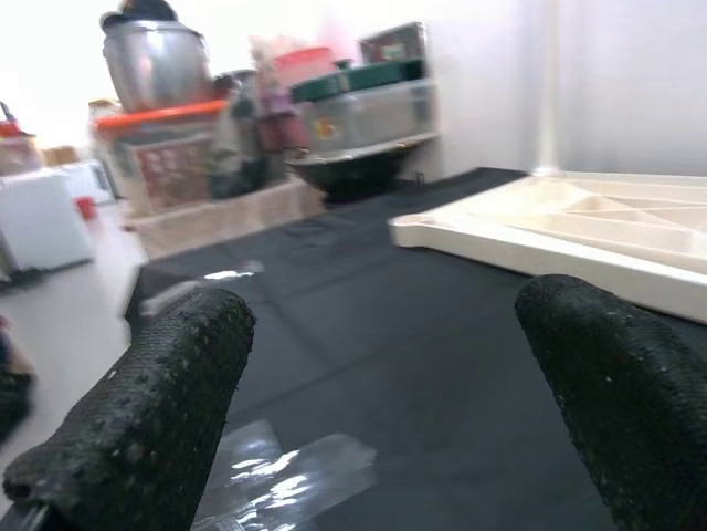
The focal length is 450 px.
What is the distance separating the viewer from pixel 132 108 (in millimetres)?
1264

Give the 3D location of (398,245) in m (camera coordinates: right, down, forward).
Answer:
(0.063, -0.029, 0.692)

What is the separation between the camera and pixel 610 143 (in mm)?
843

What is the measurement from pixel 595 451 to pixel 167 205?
133.1cm

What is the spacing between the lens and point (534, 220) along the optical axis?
0.64 meters

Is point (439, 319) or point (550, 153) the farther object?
point (550, 153)

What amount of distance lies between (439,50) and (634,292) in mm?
887

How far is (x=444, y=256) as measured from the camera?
0.63 m

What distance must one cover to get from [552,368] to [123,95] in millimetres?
1439

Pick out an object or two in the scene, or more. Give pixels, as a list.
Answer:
- crinkly clear plastic bag (281, 476)

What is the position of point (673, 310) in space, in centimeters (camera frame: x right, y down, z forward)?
(28.7, 4.2, 40.6)

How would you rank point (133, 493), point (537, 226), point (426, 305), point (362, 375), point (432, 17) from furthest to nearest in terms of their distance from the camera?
point (432, 17)
point (537, 226)
point (426, 305)
point (362, 375)
point (133, 493)

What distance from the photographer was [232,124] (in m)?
1.30

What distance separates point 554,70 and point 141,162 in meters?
1.03

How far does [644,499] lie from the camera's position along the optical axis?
0.215 ft

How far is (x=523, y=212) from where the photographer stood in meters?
0.67

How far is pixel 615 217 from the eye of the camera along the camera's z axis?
605 mm

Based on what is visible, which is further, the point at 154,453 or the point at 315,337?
the point at 315,337
